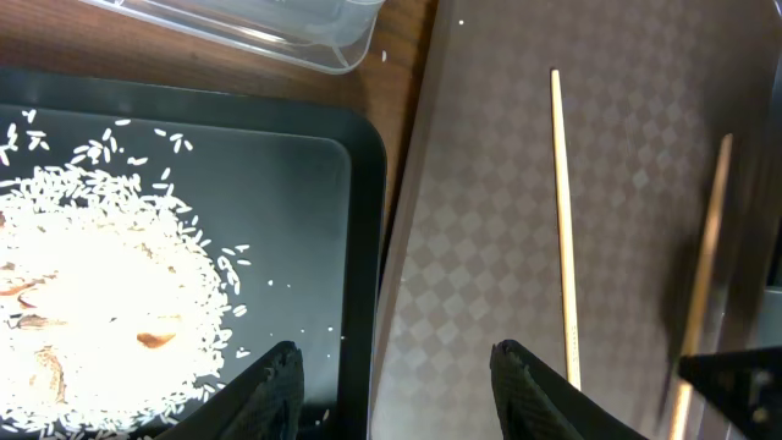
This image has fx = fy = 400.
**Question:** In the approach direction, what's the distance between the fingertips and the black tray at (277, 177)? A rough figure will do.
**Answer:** 13 centimetres.

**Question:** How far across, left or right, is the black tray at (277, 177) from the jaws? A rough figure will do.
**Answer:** Left 6 centimetres.

